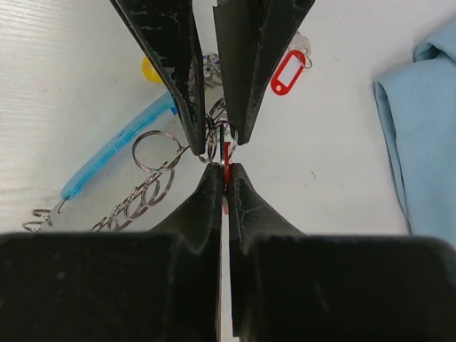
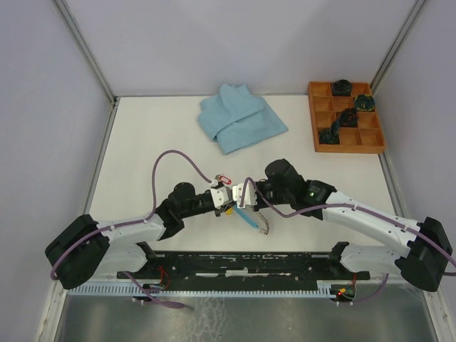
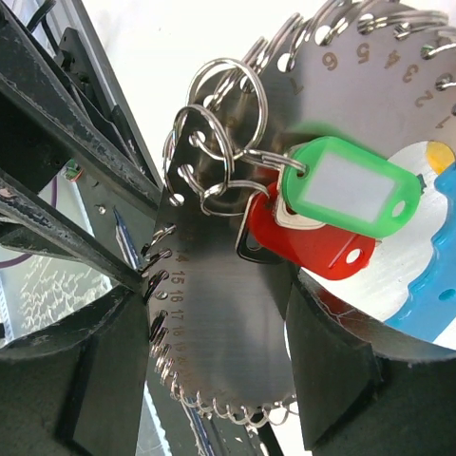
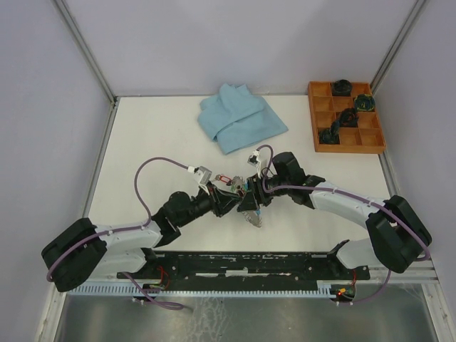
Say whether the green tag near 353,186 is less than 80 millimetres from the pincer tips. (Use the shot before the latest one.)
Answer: yes
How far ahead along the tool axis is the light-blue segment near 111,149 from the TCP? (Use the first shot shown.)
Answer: Close to 75 millimetres.
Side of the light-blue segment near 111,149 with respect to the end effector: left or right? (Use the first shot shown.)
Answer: For the light-blue segment near 111,149, it's left.
